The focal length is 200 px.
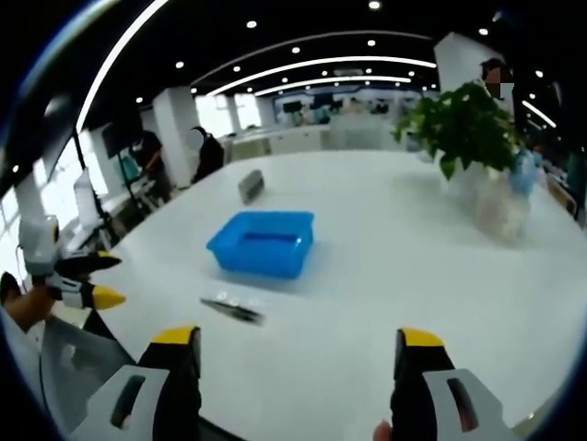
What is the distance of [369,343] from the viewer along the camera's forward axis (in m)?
0.18

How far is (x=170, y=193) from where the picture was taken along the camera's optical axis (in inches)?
89.77

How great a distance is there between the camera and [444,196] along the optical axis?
442 mm

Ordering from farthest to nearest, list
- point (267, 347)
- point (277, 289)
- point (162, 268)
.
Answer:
point (162, 268), point (277, 289), point (267, 347)

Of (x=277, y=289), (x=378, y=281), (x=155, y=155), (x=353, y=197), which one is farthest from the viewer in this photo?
(x=155, y=155)

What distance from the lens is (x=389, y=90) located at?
399.7 centimetres

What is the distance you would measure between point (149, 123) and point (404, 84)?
6.36 meters

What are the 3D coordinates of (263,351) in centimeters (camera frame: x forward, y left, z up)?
(19.8, 3.8, -15.8)

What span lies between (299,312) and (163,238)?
0.49 m

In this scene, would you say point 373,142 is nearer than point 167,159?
Yes

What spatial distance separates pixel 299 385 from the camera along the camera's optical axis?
0.512 feet

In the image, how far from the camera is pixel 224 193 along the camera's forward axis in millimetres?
718

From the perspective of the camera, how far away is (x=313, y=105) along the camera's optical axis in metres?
4.68

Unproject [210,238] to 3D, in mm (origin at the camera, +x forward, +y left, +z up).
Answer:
(450, 203, -42)

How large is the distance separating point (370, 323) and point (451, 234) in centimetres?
27.2

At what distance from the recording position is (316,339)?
20.4cm

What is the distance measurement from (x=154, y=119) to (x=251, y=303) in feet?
16.38

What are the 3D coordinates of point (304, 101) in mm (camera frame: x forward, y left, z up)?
(4848, -299, 3371)

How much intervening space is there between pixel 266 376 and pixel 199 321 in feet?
0.46

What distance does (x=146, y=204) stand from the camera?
6.084ft

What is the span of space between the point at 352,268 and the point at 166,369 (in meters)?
0.28

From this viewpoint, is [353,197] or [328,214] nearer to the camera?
[328,214]

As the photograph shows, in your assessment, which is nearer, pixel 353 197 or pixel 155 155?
pixel 353 197
